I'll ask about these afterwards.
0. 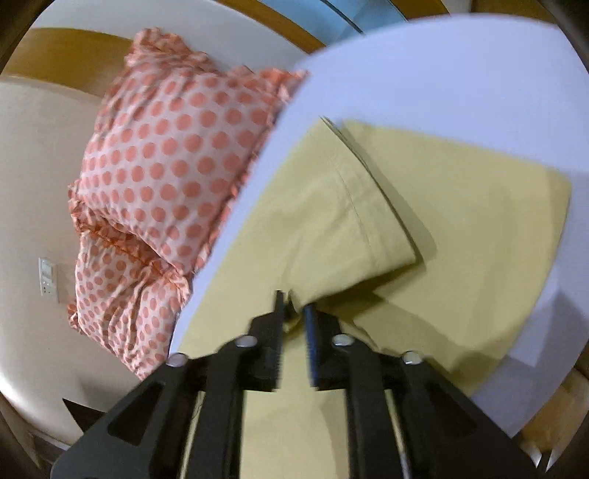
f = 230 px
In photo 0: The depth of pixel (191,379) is 2.4 in.
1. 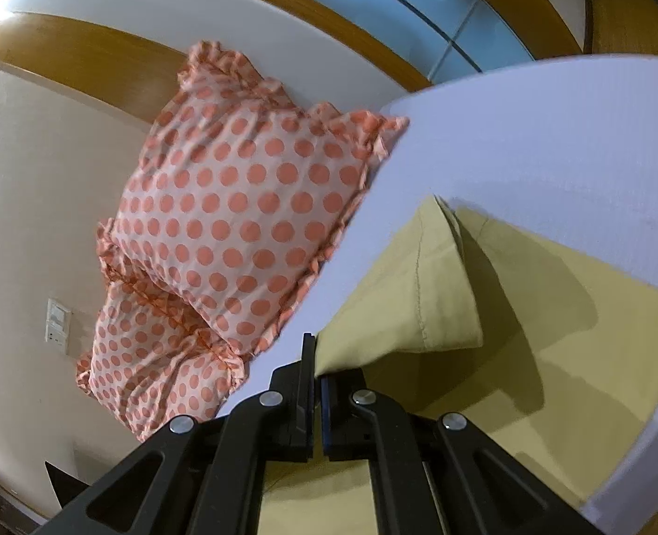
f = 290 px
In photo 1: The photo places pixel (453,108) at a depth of 10.7 in.
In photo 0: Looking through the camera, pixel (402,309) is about 3.5 in away.
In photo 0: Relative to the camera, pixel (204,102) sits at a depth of 10.9 in.
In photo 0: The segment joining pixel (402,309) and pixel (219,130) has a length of 12.6 in.
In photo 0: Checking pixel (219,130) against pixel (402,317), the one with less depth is pixel (402,317).
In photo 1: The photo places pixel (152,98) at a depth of 16.9 in.
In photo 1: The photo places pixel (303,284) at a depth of 15.8 in.
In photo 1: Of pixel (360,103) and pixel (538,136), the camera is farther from pixel (360,103).
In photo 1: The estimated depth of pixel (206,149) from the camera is 14.5 in.
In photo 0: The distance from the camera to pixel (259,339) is 3.2 in.
